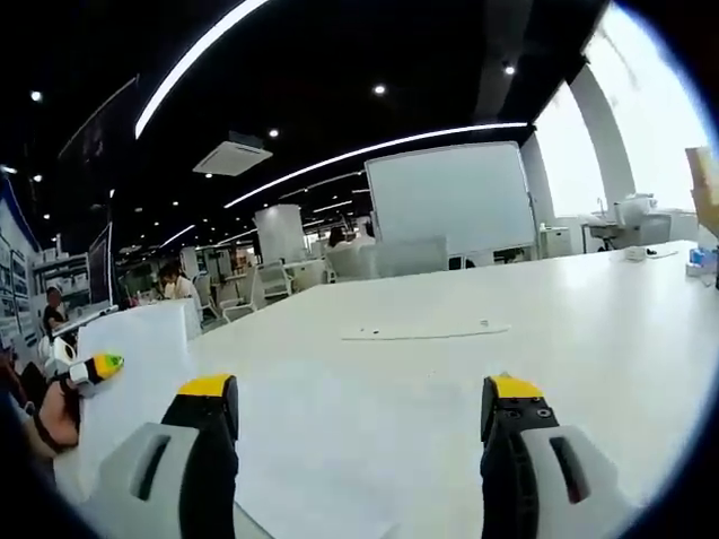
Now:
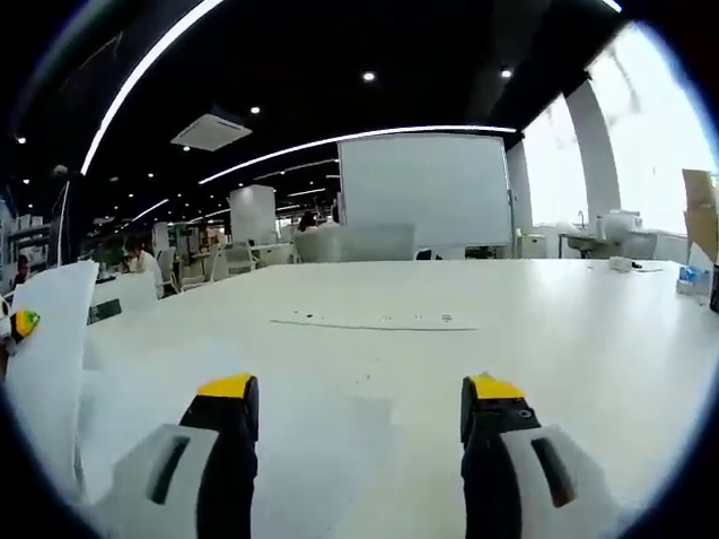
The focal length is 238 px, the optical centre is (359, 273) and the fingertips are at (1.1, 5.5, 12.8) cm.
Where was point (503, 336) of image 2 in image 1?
[531, 332]
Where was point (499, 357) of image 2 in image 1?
[530, 358]
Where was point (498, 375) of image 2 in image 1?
[517, 375]
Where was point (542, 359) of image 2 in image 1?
[567, 357]
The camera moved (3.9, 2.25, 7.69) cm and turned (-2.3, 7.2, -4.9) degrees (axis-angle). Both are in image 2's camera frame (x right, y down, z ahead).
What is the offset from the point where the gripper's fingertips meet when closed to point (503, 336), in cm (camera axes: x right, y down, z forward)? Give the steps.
In image 1: (531, 332)
Lens distortion: too large to triangulate
Depth by eye ≈ 23.2 cm
Right of the camera ≈ 16.7 cm
Down from the camera ≈ 7.3 cm
From the fingertips = (right, down, depth) - fingertips = (16.7, 7.3, 23.2) - (1.1, 5.5, 12.8) = (15.6, 1.8, 10.4) cm
Between the fingers? no
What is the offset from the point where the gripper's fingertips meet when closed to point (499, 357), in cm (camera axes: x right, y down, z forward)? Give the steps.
In image 1: (530, 358)
Lens distortion: too large to triangulate
Depth by eye ≈ 19.2 cm
Right of the camera ≈ 13.6 cm
Down from the camera ≈ 8.2 cm
From the fingertips = (right, down, depth) - fingertips = (13.6, 8.2, 19.2) - (1.1, 5.5, 12.8) = (12.5, 2.7, 6.4) cm
Between the fingers? no
